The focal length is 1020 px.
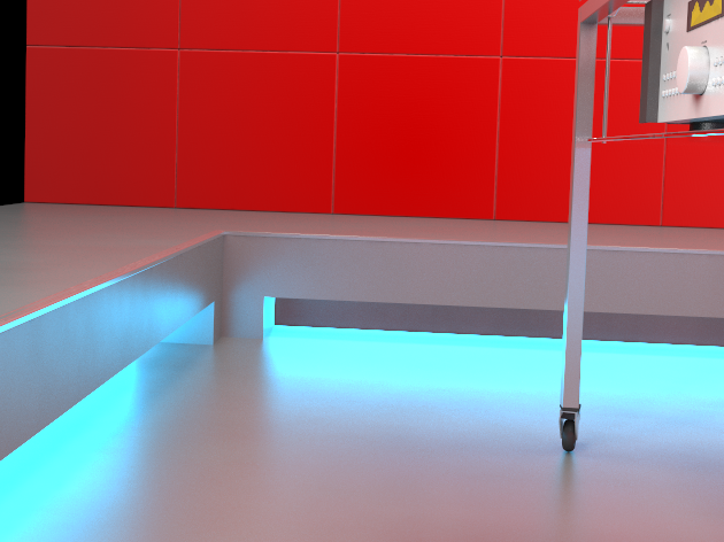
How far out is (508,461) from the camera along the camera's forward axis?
1.54m

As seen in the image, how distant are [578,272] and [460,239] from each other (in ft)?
2.80

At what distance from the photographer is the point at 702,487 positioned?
1458mm

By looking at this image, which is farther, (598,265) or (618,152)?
(618,152)

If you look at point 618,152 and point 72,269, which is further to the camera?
point 618,152

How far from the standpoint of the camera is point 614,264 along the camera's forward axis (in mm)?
2353

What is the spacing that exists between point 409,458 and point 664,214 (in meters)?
1.86

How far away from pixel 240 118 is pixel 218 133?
8 centimetres

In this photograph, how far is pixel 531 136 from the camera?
3115 mm

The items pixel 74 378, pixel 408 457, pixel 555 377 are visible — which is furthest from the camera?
pixel 555 377

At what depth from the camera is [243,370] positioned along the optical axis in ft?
6.80

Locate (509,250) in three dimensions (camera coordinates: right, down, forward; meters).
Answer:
(0.34, -0.05, 2.36)

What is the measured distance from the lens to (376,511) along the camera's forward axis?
1.30 m

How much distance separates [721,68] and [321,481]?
30.1 inches

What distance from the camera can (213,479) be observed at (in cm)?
140

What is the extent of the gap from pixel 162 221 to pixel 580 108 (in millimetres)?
1433

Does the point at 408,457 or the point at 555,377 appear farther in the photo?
the point at 555,377

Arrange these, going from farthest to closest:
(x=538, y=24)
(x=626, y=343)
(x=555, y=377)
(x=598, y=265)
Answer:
(x=538, y=24) > (x=626, y=343) > (x=598, y=265) > (x=555, y=377)

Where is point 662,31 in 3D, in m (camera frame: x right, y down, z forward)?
(0.35, -0.28, 1.18)

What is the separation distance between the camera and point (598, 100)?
3.09 metres

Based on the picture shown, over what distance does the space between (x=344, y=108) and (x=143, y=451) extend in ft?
5.98

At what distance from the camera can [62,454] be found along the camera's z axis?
148 cm

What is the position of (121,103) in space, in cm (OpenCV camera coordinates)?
(-76, -53, 317)
